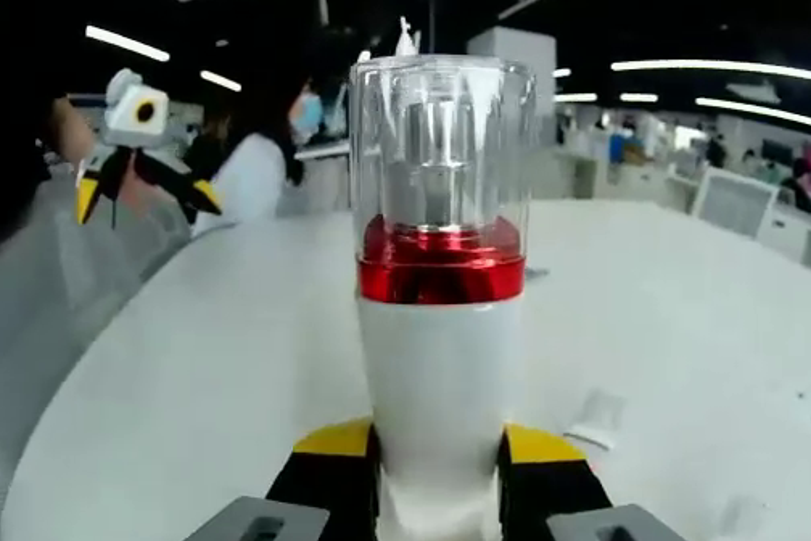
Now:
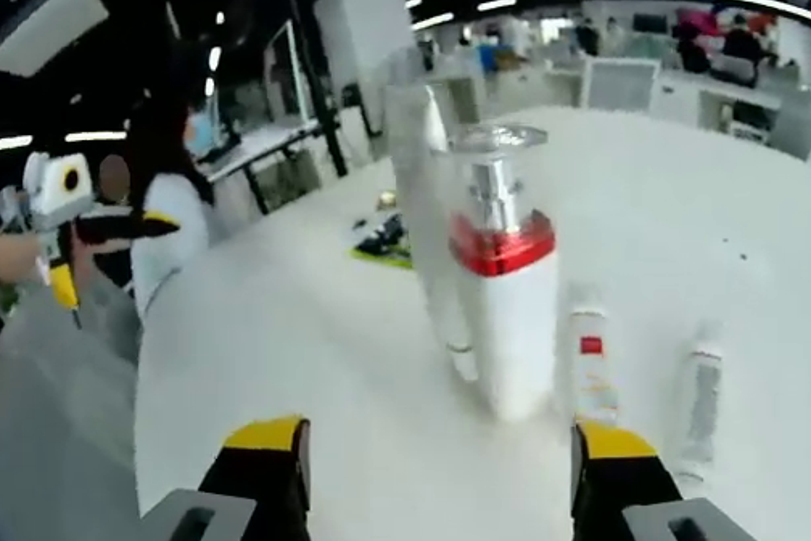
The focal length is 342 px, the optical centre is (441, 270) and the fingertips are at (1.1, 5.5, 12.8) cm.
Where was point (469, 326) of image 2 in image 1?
[370, 383]
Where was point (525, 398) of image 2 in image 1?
[437, 514]
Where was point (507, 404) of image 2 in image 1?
[407, 515]
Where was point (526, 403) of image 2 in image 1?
[440, 521]
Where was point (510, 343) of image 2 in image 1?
[415, 425]
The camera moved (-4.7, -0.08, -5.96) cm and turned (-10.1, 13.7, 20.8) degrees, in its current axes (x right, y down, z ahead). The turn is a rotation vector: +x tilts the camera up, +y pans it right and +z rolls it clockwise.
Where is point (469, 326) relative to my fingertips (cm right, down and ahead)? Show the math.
Same point in image 1: (370, 383)
Lens distortion: small
With the camera's turn undone = (370, 383) rotated by (10.1, -13.7, -20.8) degrees = (323, 358)
Shift in x = 323 - 469 = -146 px
Pixels from centre = 323 - 441 = -118 px
Depth = (focal length * move right - pixels from centre * move ahead) / shift = (342 * (-4.7) - (-118) * (-5.96)) / (-146) = (-1607.4 - 703.28) / (-146) = -2310.68 / (-146) = 15.8 cm
Right of the camera = (x - centre x) * depth / focal length = (469 - 441) * 15.8 / 342 = 1.3 cm
Down from the camera = (y - centre y) * depth / focal length = (326 - 270) * 15.8 / 342 = 2.6 cm
Offset = (right, down, depth) - fingertips = (1.3, 2.6, 15.8) - (1.1, 5.5, 12.8) = (0.2, -2.9, 3.0) cm
If I closed now, would that point be between the fingertips? no
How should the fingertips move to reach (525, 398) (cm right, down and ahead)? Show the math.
Same point in image 1: (437, 514)
Lens distortion: noticeable, but triangulation still works here
With the camera's turn undone = (437, 514) rotated by (10.1, -13.7, -20.8) degrees = (429, 435)
Shift in x = 429 - 525 = -96 px
Pixels from centre = 429 - 441 = -12 px
Depth = (focal length * move right - pixels from centre * move ahead) / shift = (342 * (-4.7) - (-12) * (-5.96)) / (-96) = (-1607.4 - 71.52) / (-96) = -1678.92 / (-96) = 17.5 cm
Right of the camera ~ 4.6 cm
Down from the camera ~ 7.1 cm
Offset = (right, down, depth) - fingertips = (4.6, 7.1, 17.5) - (1.1, 5.5, 12.8) = (3.5, 1.6, 4.7) cm
If I closed now, would that point be between the fingertips? no
